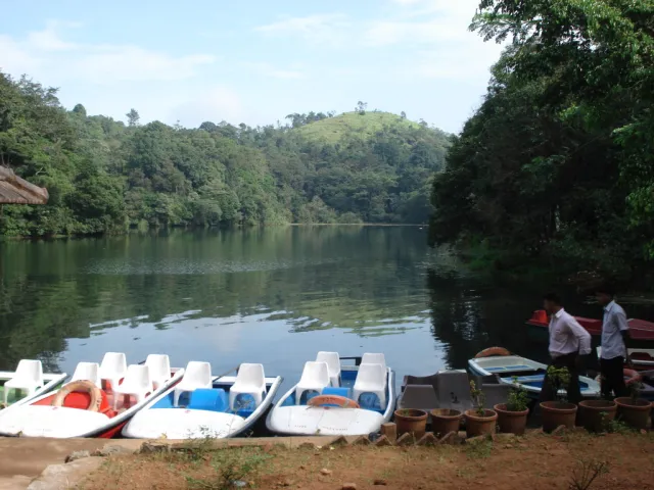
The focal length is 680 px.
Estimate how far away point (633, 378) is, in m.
10.867
